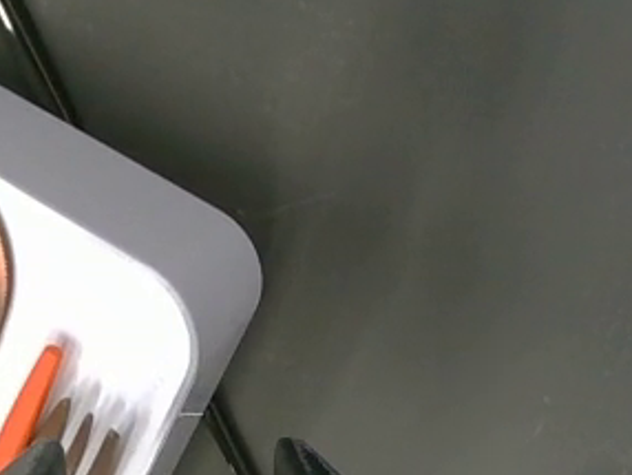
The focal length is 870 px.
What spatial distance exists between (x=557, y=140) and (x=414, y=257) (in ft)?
0.115

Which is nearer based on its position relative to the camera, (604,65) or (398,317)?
(604,65)

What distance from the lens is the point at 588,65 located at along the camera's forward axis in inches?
6.57

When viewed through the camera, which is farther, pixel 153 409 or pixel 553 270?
pixel 153 409

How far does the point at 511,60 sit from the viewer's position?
0.169 m

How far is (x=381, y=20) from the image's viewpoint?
0.566ft

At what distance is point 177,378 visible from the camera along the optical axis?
155 mm

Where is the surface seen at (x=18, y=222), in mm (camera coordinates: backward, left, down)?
(-196, 69, -4)

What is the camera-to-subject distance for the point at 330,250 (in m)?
0.187

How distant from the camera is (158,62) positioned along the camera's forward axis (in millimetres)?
185

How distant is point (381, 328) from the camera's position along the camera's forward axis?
18.9 cm

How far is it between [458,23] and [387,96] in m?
0.018

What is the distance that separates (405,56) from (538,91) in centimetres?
2.5

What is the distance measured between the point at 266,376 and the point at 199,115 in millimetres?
61

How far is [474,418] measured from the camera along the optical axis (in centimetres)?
19.0

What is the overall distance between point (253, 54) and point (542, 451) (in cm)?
10.3

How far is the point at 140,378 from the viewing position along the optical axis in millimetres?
201

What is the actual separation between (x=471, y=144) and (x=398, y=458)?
0.236ft

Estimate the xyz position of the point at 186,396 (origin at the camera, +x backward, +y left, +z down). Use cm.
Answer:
(-15.7, 2.4, 2.9)

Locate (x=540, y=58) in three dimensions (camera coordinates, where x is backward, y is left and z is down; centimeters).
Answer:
(-16.8, -4.0, -3.2)

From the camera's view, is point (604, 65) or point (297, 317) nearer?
point (604, 65)
